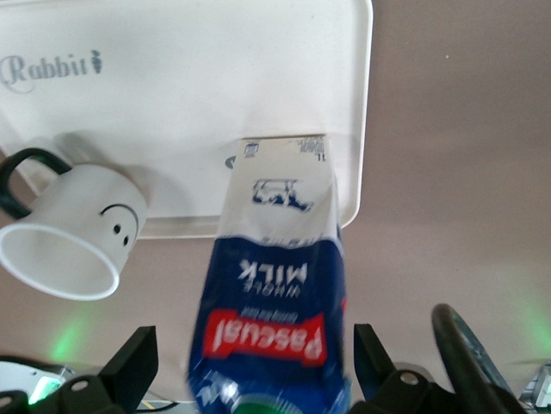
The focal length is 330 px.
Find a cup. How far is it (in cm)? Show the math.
Position in the image: (67, 246)
Opposite edges: (43, 292), (81, 164)
Size in pixels = sqrt((81 - 43)^2 + (292 - 164)^2) = 134 px
Actual size: about 11.6 cm
Distance = focal length * actual size / size in pixels = 330 * 11.6 / 134 = 28.6 cm
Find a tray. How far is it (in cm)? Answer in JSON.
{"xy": [148, 90], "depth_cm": 25.3}
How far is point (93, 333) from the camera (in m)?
0.546
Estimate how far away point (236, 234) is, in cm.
20.1
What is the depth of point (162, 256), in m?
0.394
